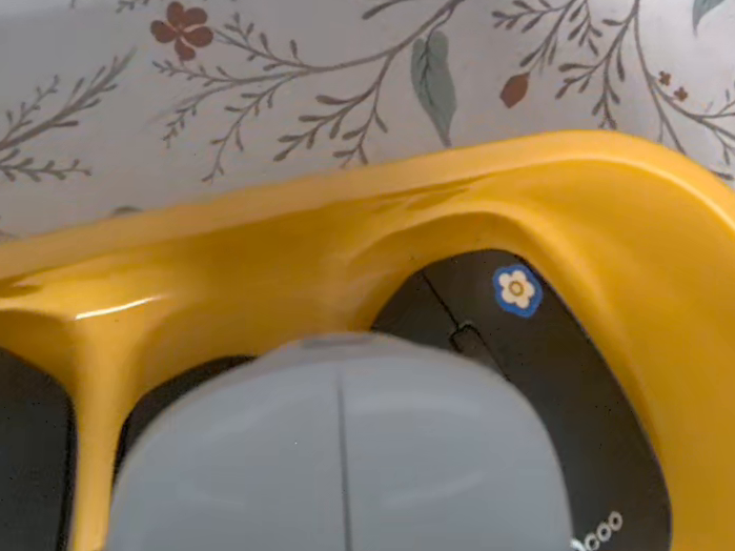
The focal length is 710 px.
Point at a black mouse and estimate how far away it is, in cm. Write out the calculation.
Location: (483, 308)
Endpoints: (426, 268), (670, 528)
Span in the image = sqrt((670 - 426)**2 + (528 - 268)**2) = 357 px
True span ~ 8.1 cm
Depth = focal length * true span / span in the image = 710 * 8.1 / 357 = 16.1 cm
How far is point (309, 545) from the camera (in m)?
0.07
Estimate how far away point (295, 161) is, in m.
0.19
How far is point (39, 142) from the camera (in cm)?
17.7
